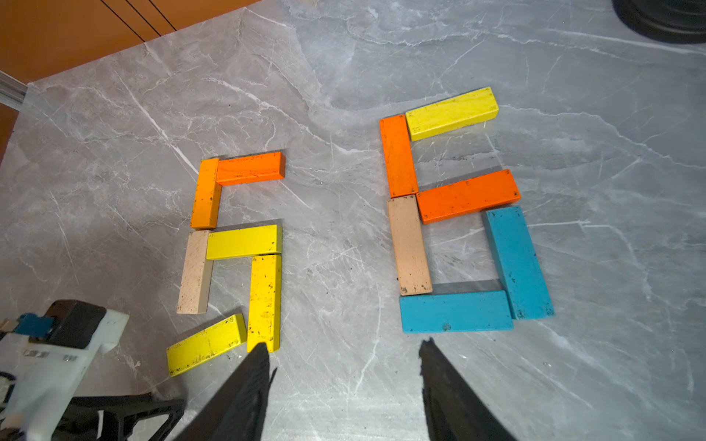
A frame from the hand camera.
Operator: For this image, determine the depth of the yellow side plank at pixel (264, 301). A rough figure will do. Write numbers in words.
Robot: twenty-seven centimetres
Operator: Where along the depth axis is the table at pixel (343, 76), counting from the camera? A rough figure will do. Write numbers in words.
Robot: thirty-four centimetres
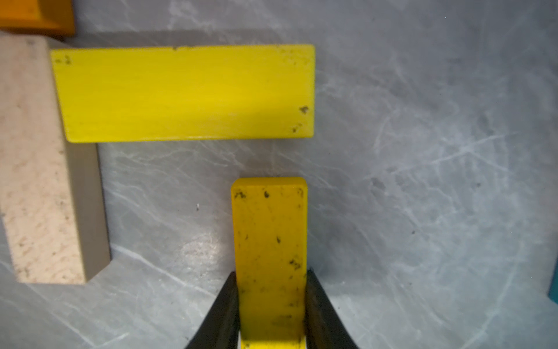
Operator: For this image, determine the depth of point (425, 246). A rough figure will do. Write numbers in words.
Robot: ten centimetres
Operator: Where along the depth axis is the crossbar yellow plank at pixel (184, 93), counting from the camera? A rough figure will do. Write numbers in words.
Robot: seven centimetres
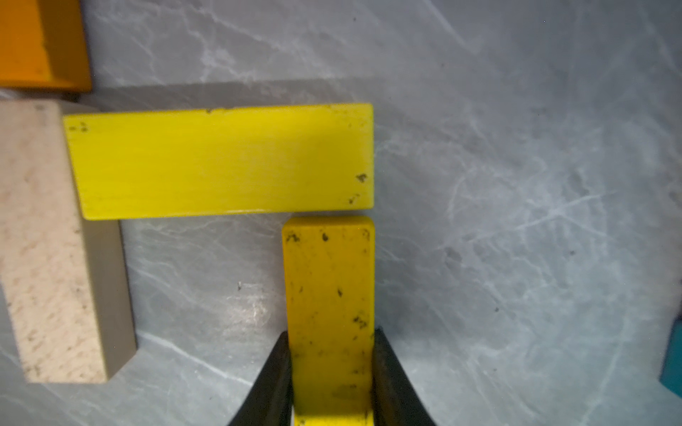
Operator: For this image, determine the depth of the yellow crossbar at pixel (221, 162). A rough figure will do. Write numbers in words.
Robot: seven centimetres
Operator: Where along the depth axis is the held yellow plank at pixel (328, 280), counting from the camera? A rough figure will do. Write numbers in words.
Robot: eight centimetres
